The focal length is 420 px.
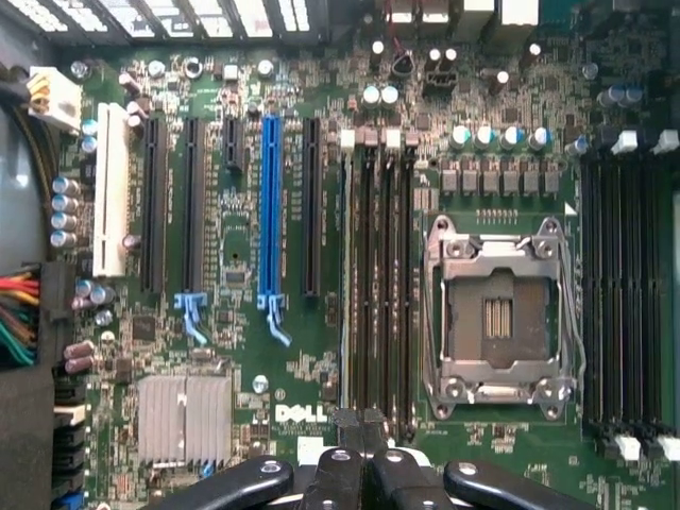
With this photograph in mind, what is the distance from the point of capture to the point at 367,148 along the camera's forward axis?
0.20 m

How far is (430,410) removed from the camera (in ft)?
0.70

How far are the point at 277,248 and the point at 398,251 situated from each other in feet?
0.20

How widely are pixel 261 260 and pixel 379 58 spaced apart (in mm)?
120

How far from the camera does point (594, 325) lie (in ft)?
0.69

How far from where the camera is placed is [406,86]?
8.67 inches

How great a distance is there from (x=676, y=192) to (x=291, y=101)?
20.6 centimetres

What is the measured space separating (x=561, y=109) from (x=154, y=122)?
212 mm

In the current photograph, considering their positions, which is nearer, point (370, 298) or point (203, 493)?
point (203, 493)

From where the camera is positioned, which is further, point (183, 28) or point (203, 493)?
point (183, 28)

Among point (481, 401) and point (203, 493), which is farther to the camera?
point (481, 401)

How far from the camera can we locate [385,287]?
0.21m

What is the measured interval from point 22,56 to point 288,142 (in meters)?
0.14

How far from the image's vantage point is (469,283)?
212 mm

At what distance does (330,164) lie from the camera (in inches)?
8.63

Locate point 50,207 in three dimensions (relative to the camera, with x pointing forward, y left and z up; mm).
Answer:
(216, 151, 27)

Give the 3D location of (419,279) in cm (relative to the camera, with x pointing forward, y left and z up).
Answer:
(21.5, -4.1, -1.0)

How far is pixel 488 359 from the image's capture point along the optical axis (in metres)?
0.21

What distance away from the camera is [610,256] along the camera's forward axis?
212 millimetres

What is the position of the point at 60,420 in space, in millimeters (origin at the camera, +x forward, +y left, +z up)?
(201, 136, -78)

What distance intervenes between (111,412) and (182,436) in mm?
42
